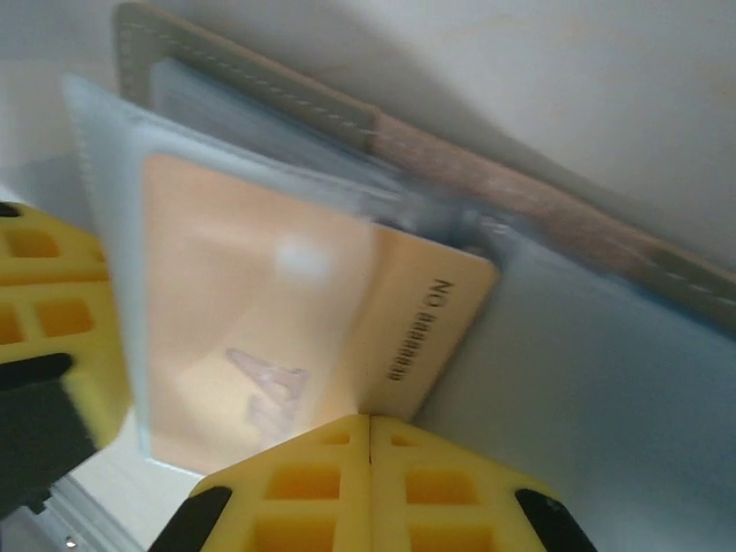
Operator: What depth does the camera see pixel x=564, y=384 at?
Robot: about 7.6 cm
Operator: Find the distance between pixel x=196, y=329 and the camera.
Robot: about 8.6 cm
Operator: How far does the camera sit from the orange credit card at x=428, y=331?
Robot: about 7.5 cm
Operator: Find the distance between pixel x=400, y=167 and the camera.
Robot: about 7.8 cm
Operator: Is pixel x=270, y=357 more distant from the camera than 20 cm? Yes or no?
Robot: no
